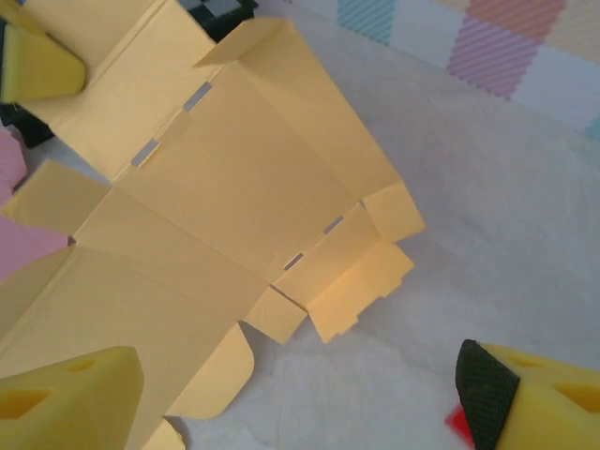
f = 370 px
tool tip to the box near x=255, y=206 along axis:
6 inches
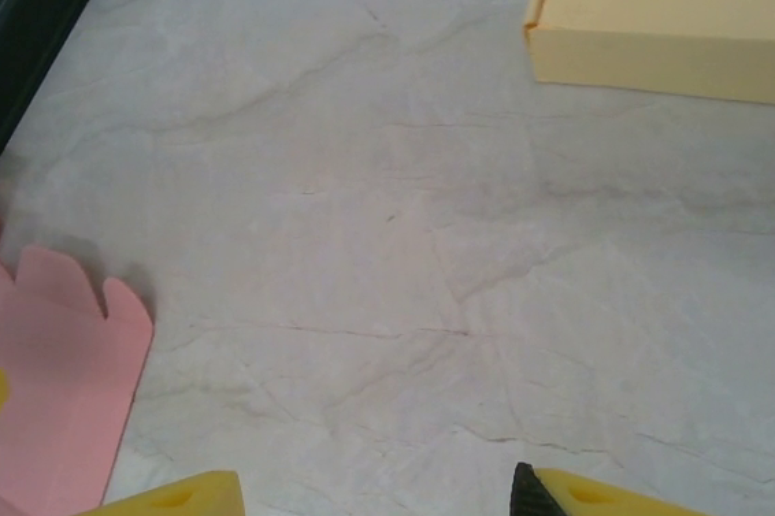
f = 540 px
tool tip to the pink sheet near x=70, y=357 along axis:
10 inches
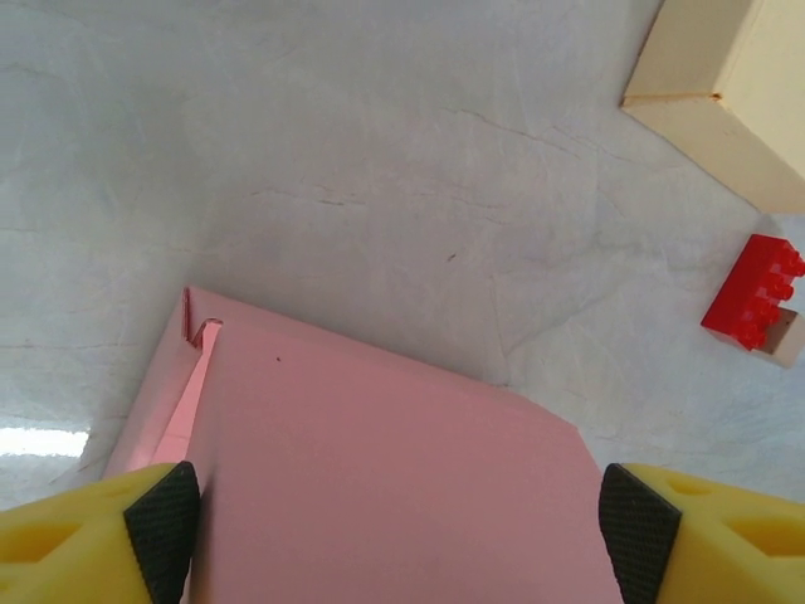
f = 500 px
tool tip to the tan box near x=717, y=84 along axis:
5 inches
